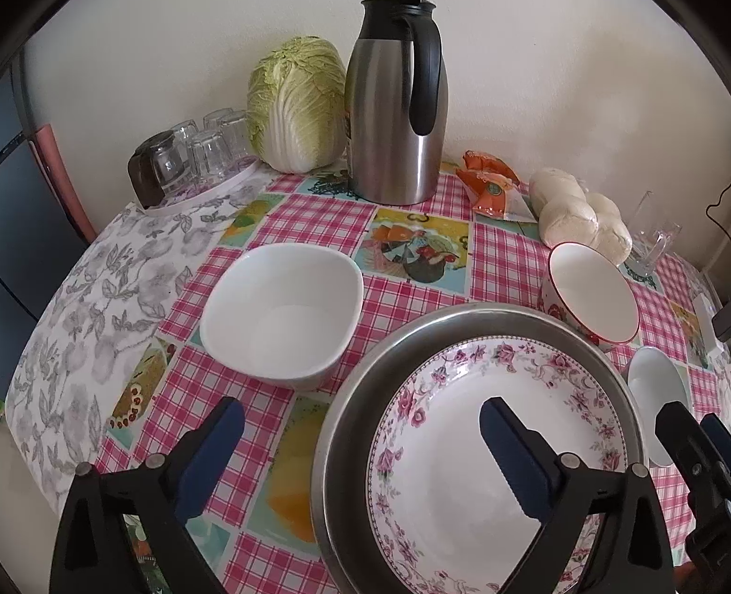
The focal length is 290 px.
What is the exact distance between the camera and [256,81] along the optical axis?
28.2cm

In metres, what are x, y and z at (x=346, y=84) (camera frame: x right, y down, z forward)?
(-0.021, -0.254, 0.278)

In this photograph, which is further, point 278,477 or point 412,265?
point 412,265

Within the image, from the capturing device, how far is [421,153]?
315 millimetres

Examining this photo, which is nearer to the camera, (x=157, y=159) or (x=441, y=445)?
(x=441, y=445)

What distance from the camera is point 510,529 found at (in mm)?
121

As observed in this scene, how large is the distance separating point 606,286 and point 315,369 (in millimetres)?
293

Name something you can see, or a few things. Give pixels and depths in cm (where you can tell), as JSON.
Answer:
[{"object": "floral plate", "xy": [446, 409], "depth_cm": 17.5}, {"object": "pale bowl", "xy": [654, 390]}, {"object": "steel thermos jug", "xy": [395, 102], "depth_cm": 26.2}, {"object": "red-rimmed bowl", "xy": [593, 296], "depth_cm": 23.9}, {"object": "larger metal plate", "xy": [361, 395], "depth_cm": 15.5}, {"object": "white square bowl", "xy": [286, 310], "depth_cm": 25.6}]

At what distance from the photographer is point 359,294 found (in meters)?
0.19

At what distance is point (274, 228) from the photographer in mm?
330

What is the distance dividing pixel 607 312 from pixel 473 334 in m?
0.18

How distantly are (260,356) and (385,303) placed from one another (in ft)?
0.40

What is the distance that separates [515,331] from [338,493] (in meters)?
0.16

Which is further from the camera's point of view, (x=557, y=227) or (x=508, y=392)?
(x=557, y=227)

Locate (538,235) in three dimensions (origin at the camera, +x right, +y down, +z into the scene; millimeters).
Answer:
(228, -85, 331)

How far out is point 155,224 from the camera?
1.203 ft

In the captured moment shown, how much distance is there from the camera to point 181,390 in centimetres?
20.8

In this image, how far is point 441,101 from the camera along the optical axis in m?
0.28
